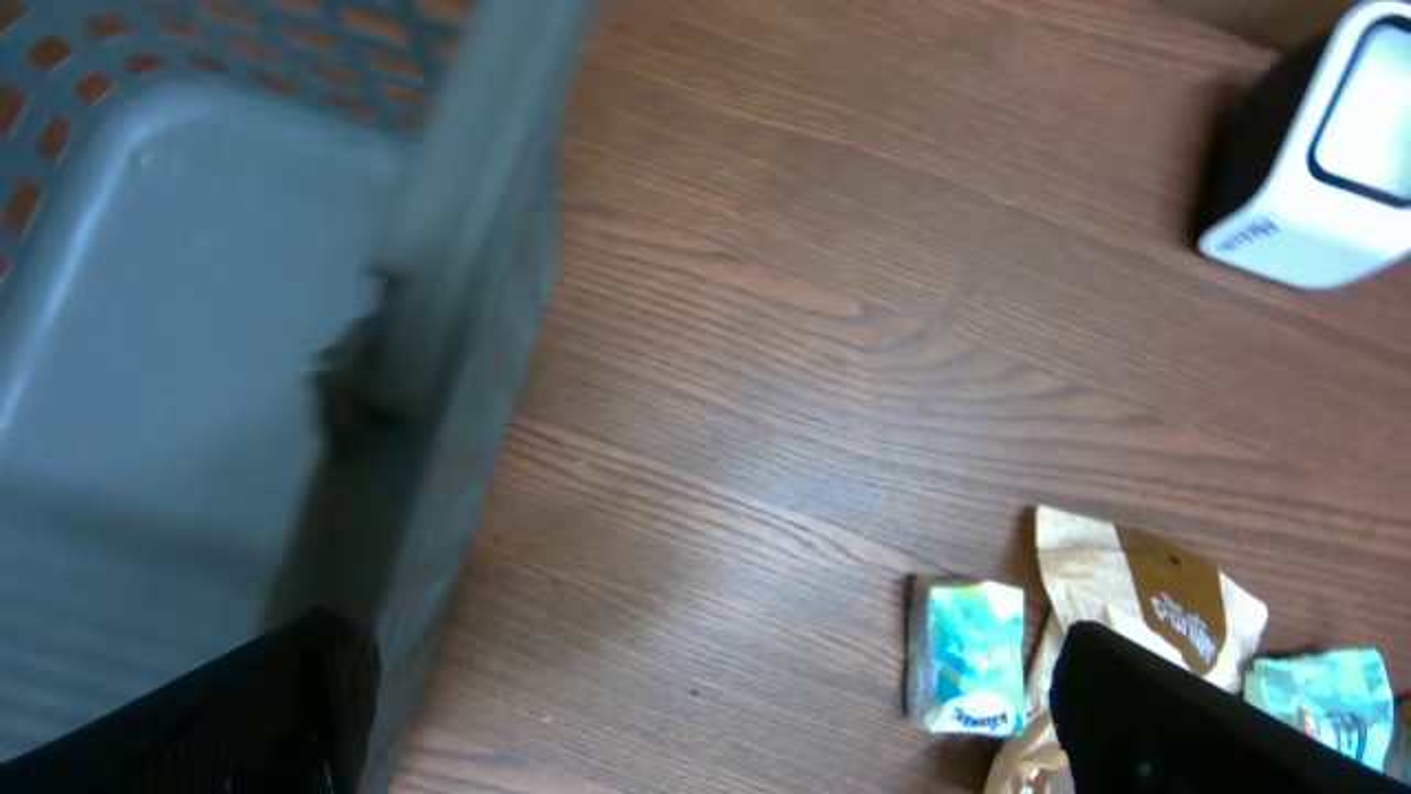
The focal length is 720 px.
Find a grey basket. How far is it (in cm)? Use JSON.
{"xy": [281, 164], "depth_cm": 35.2}
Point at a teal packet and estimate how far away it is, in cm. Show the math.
Pixel: (966, 614)
Edge pixels: (966, 583), (966, 733)
Size in the image = 733 - 583 = 150 px
Physical size: about 7.2 cm
Depth = focal length * physical size / size in the image = 720 * 7.2 / 150 = 34.6 cm
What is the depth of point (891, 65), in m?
0.42
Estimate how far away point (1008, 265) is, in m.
0.41
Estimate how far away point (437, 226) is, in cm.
10.4
